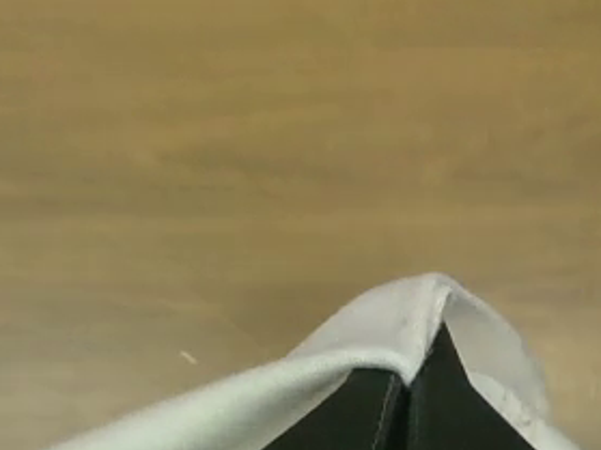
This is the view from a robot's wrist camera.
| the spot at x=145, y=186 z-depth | 395 mm |
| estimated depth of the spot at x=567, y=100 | 391 mm |
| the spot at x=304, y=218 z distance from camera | 386 mm |
